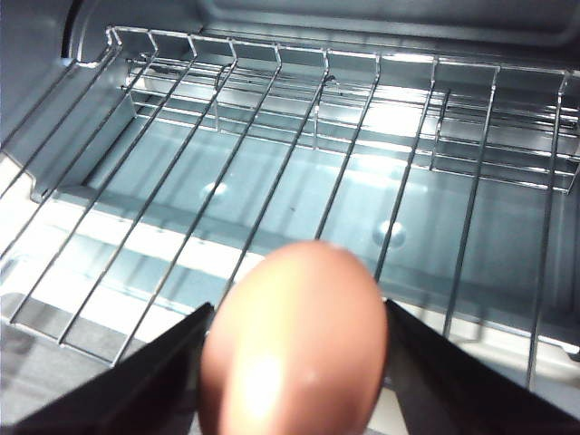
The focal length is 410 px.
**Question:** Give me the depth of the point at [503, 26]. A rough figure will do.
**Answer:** 26 cm.

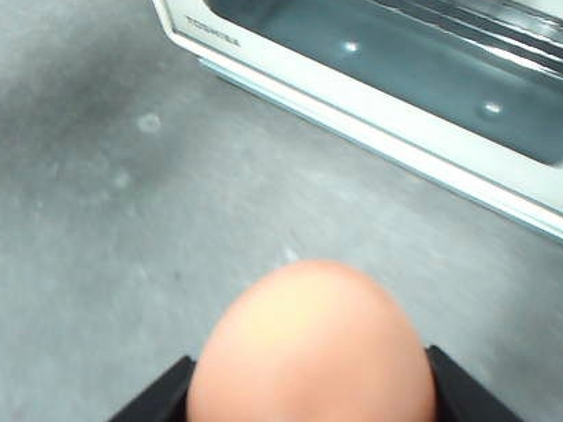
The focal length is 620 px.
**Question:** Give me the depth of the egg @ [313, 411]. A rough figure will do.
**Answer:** 8 cm.

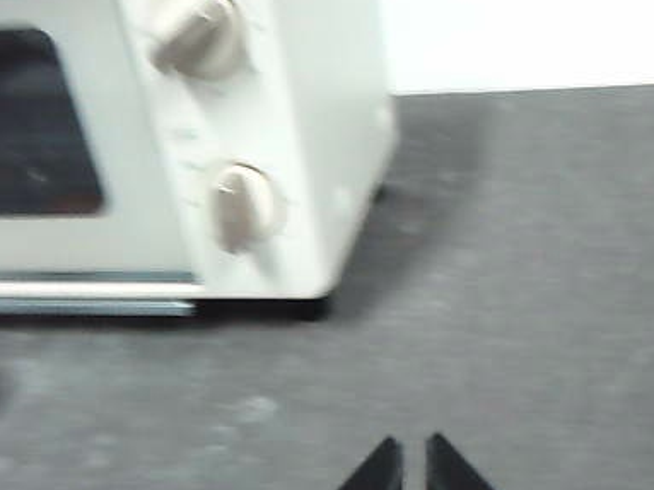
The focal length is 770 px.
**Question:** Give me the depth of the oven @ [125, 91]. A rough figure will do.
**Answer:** 34 cm.

